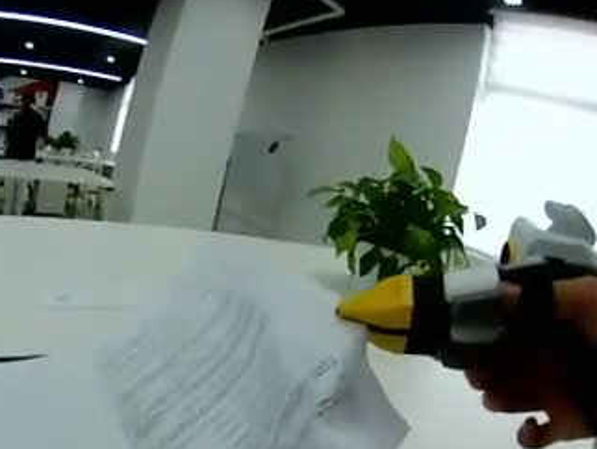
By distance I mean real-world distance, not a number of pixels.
**How much distance lies between the spot at <28, 394> and the spot at <336, 147>, point to point?**
3.07 m

**How much larger is the depth of the spot at <34, 80> than that of the spot at <438, 26>?**
2.65 m

**For my depth test, please say which of the spot at <336, 147> and the spot at <95, 323> is the farther object.**
The spot at <336, 147>

**Depth of the spot at <67, 197> from the viewer?**
4.27 m

